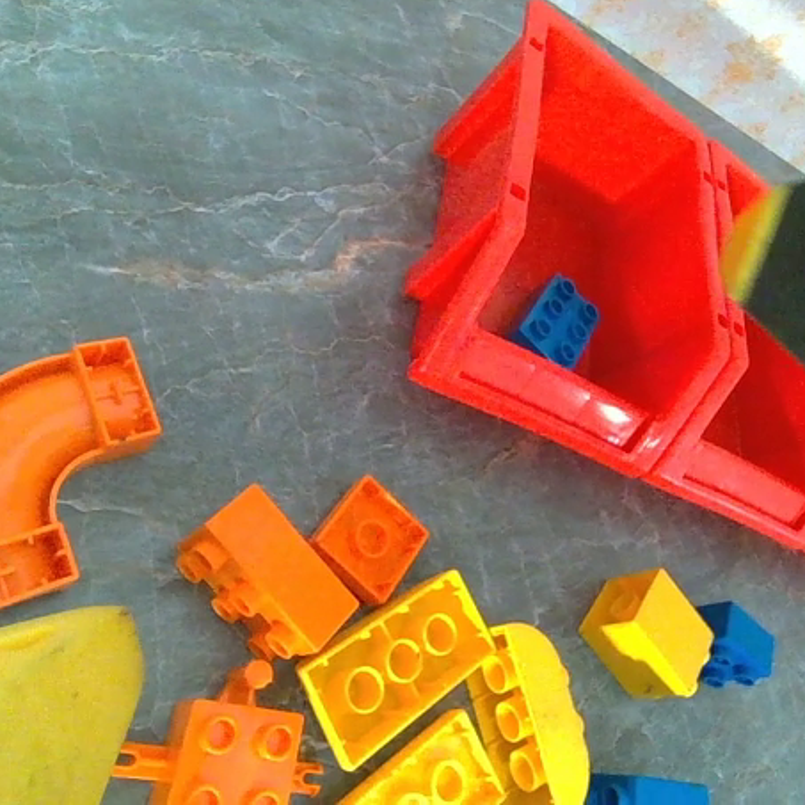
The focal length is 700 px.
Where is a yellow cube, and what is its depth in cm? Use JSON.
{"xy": [645, 628], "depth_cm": 27.1}
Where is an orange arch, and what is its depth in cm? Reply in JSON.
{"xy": [15, 487], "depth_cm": 18.3}
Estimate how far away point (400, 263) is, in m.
0.310
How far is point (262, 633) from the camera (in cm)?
20.6
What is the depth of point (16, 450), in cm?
18.6
